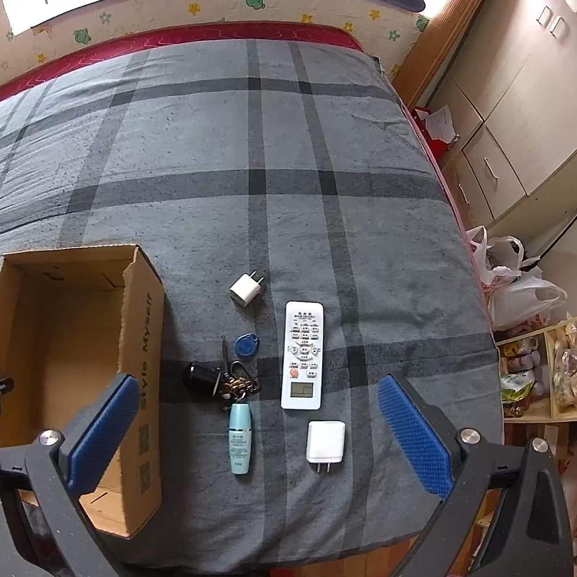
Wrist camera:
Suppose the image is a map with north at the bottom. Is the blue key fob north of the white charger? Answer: no
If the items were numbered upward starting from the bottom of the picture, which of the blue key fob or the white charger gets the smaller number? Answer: the white charger
